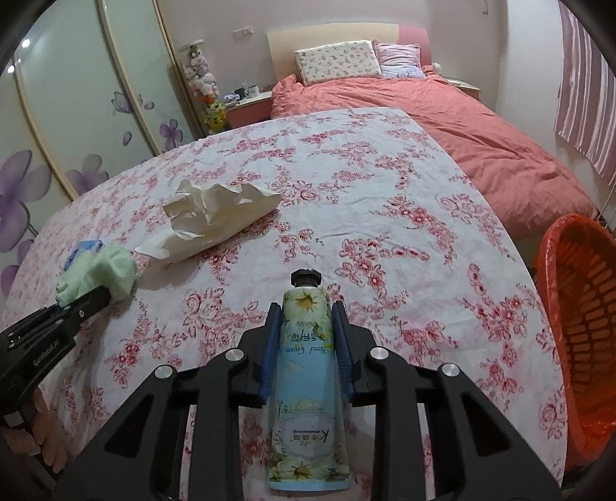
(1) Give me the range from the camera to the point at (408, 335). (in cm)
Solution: It's roughly 12.0 cm from the lens.
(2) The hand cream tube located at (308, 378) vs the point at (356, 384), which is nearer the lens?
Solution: The point at (356, 384) is closer.
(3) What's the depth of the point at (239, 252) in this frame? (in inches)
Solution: 6.9 in.
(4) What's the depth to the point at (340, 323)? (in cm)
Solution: I'd say 9.9 cm.
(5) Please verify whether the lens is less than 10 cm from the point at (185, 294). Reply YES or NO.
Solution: NO
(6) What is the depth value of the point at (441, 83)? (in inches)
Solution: Its depth is about 52.5 in.
